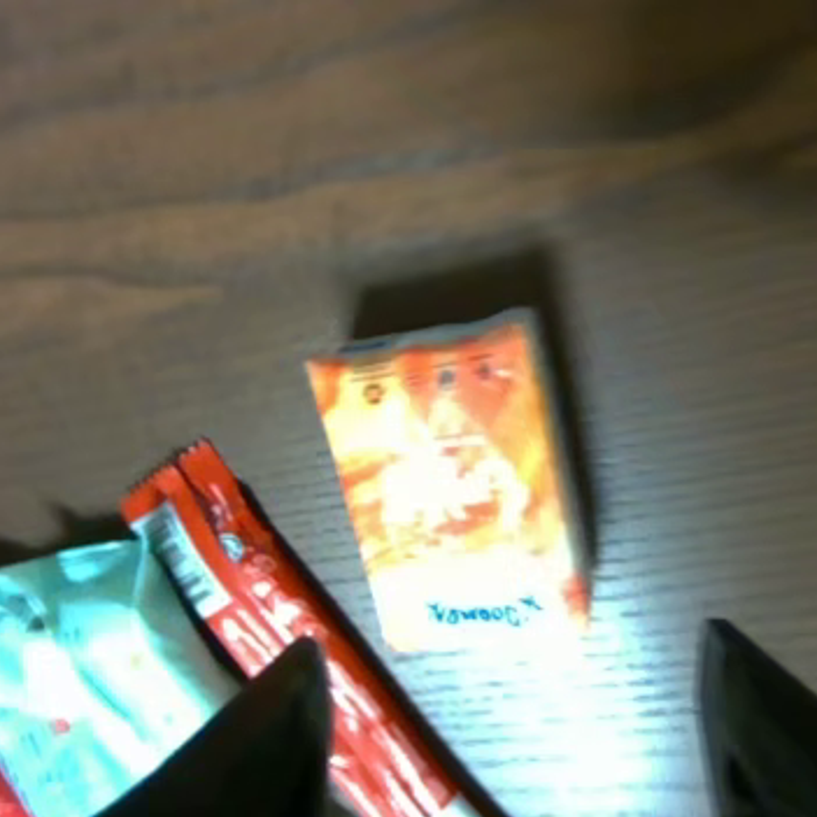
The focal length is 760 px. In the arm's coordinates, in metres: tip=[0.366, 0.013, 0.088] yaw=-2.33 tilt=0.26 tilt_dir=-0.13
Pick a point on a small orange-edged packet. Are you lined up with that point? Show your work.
Small orange-edged packet: pixel (434, 396)
Spot straight below the gripper: (546, 510)
Gap right in the image ≈ -0.024 m
Gap up in the image ≈ 0.024 m
Image right, in the arm's axes = (cos(yaw), sin(yaw)) = (cos(-2.33), sin(-2.33)) = (-0.688, -0.725)
Image up, in the arm's axes = (-sin(yaw), cos(yaw)) = (0.725, -0.688)
Move = gap right × image right + gap up × image up = -0.024 × (-0.688, -0.725) + 0.024 × (0.725, -0.688) = (0.034, 0.001) m
New position = tip + move = (0.366, 0.013) + (0.034, 0.001) = (0.400, 0.014) m
Distance to move = √(0.034² + 0.001²) = 0.034 m
Lined up (within 0.02 m)? 0.034 ≥ 0.02, so no
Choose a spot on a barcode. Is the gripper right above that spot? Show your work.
Barcode: pixel (159, 527)
Spot straight below the gripper: (546, 510)
Gap right in the image ≈ -0.108 m
Gap up in the image ≈ -0.020 m
Image right, in the arm's axes = (cos(yaw), sin(yaw)) = (cos(-2.33), sin(-2.33)) = (-0.688, -0.725)
Image up, in the arm's axes = (-sin(yaw), cos(yaw)) = (0.725, -0.688)
Move = gap right × image right + gap up × image up = -0.108 × (-0.688, -0.725) + (-0.020) × (0.725, -0.688) = (0.060, 0.092) m
New position = tip + move = (0.366, 0.013) + (0.060, 0.092) = (0.426, 0.105) m
Distance to move = √(0.060² + 0.092²) = 0.110 m
Lined up (within 0.02 m)? 0.110 ≥ 0.02, so no
